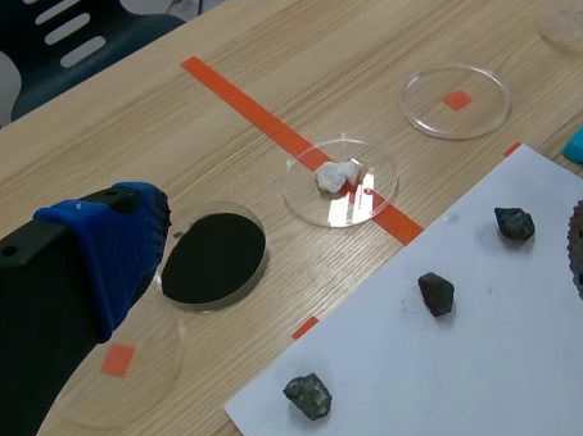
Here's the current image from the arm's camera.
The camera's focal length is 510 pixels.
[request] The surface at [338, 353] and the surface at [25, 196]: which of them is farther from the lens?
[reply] The surface at [25, 196]
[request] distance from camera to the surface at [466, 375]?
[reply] 29.7 cm
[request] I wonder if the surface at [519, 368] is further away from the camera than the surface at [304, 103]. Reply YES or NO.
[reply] NO
